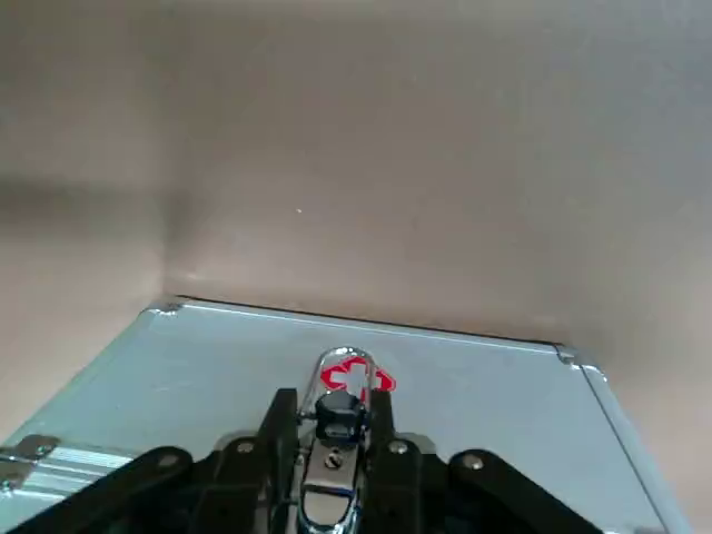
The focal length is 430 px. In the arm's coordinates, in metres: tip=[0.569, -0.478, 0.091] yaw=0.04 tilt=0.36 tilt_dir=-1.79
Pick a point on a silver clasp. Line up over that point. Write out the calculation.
Silver clasp: pixel (334, 472)
Where the gripper would land: (335, 413)
Gap right in the picture ~ 0.004 m
Gap up in the picture ~ 0.001 m
Picture right, in the arm's axes = (cos(yaw), sin(yaw)) = (cos(0.04), sin(0.04)) = (0.999, 0.040)
Picture up, in the arm's axes = (-sin(yaw), cos(yaw)) = (-0.040, 0.999)
Move = gap right * picture right + gap up * picture up = 0.004 * (0.999, 0.040) + 0.001 * (-0.040, 0.999) = (0.004, 0.001) m
Goal = tip + move = (0.569, -0.478) + (0.004, 0.001) = (0.573, -0.477) m
Length of the move = sqrt(0.004**2 + 0.001**2) = 0.004 m
Lined up already (within 0.02 m)? 0.004 < 0.02, so yes
